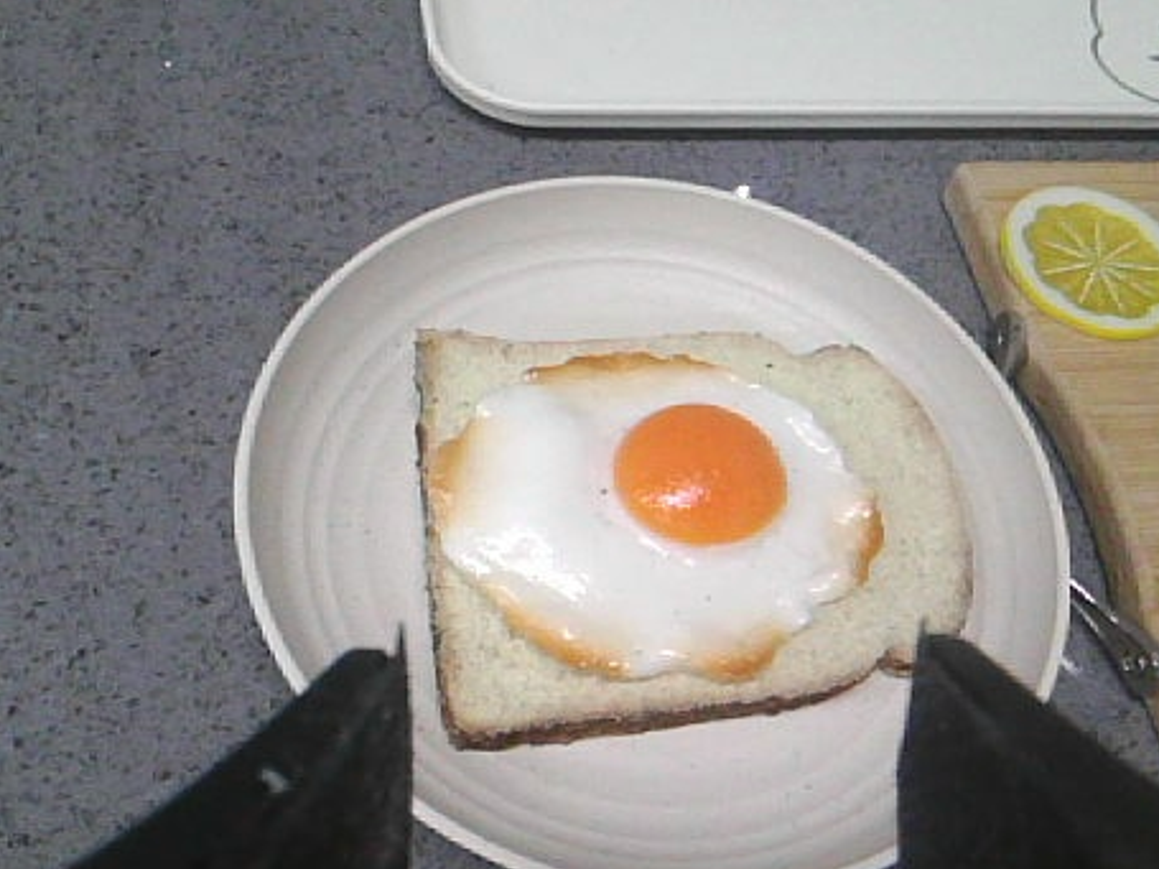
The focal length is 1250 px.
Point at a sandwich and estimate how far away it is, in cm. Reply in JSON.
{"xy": [676, 516], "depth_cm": 29.2}
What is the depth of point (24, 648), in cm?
27.4
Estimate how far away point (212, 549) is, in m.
0.296
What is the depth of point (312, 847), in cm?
8.6
